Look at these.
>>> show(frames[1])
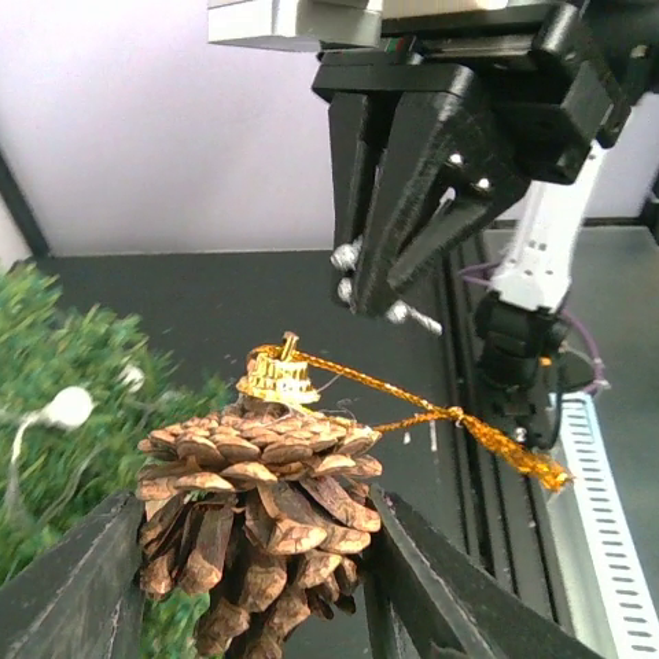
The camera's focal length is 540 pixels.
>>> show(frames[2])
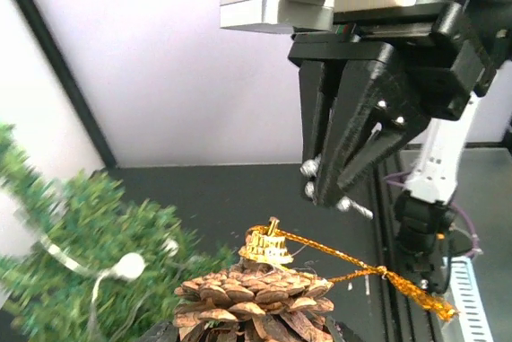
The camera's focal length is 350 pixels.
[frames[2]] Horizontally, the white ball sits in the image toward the left.
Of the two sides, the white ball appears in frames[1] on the left.
